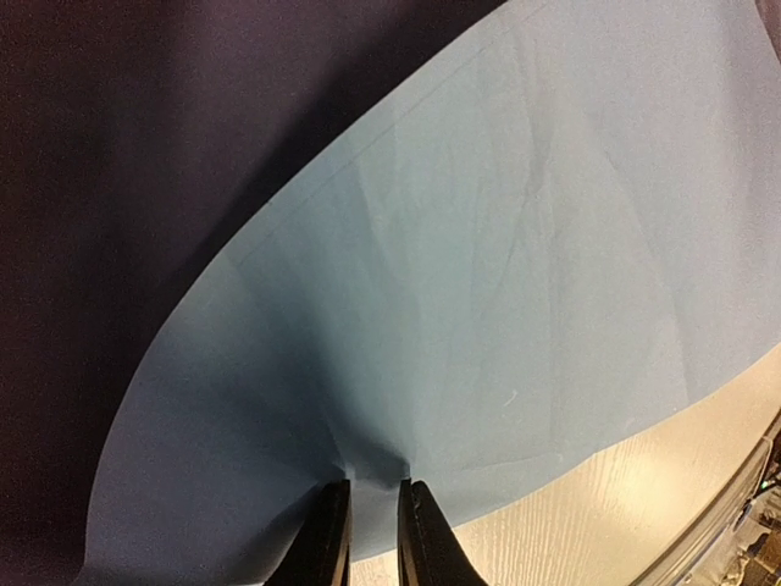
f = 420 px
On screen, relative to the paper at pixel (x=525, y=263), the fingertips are lower.
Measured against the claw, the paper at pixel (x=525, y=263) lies right.
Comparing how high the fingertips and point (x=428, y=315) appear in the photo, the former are lower.
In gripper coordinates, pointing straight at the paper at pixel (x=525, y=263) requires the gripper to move up.
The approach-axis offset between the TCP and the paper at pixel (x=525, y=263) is 3.0 centimetres.
